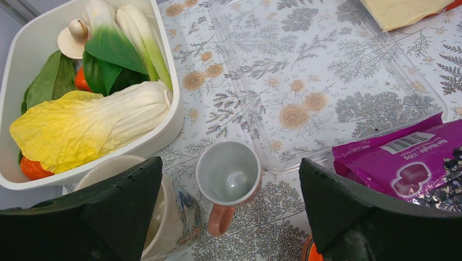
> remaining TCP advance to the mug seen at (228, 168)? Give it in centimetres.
About 8.3 centimetres
